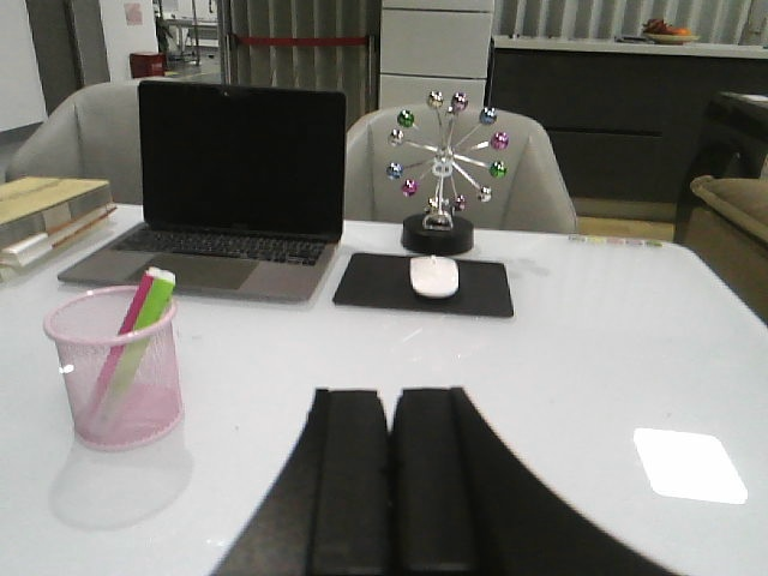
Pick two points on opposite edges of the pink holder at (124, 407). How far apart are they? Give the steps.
Physical span ≈ 12.7 cm
Edges: (101, 289), (147, 442)
Apparent span = √((147 − 101)² + (442 − 289)²) = 160 px
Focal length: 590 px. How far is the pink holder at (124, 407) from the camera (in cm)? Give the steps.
Distance = focal length × physical span ÷ apparent span = 590 × 12.7 ÷ 160 = 46.8 cm
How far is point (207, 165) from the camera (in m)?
0.86
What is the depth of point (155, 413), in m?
0.45
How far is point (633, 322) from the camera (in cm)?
66.4
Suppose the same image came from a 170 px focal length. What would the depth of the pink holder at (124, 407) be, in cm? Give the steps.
Distance = focal length × physical span ÷ apparent span = 170 × 12.7 ÷ 160 = 13.5 cm
